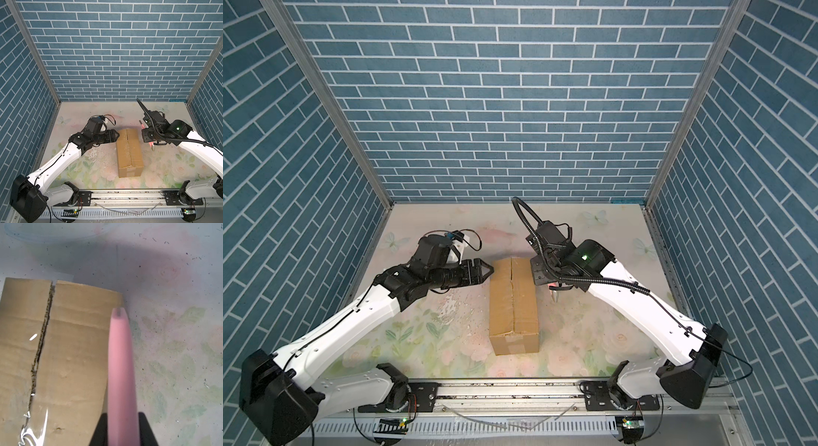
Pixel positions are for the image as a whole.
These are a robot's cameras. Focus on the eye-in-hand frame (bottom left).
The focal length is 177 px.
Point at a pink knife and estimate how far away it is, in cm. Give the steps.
Position in the image: (120, 364)
Endpoints: (107, 389), (135, 389)
Span in pixels = 135 - 107 = 28 px
Actual span ≈ 1.1 cm
Distance from the camera = focal length * actual span / span in pixels = 177 * 1.1 / 28 = 7.0 cm
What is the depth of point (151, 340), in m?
0.338
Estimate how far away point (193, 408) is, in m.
0.317
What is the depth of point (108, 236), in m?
0.371
